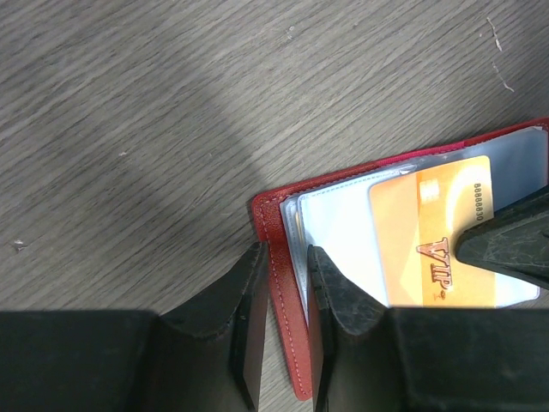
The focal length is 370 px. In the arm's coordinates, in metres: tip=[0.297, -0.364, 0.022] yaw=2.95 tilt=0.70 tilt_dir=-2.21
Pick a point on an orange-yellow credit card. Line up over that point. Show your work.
Orange-yellow credit card: at (429, 203)
Spot straight below the gripper: (281, 249)
Gap right in the image ≈ 0.066 m
Gap up in the image ≈ 0.015 m
Image right, in the arm's axes = (cos(yaw), sin(yaw)) = (cos(2.95), sin(2.95)) = (-0.982, 0.190)
Image up, in the arm's axes = (-sin(yaw), cos(yaw)) = (-0.190, -0.982)
Move = gap right × image right + gap up × image up = 0.066 × (-0.982, 0.190) + 0.015 × (-0.190, -0.982) = (-0.068, -0.002) m
Goal = tip + move = (0.297, -0.364) + (-0.068, -0.002) = (0.229, -0.366) m
Length of the move = √((-0.068)² + (-0.002)²) = 0.068 m
Lined up before the move (within 0.02 m)? 0.068 ≥ 0.02, so no
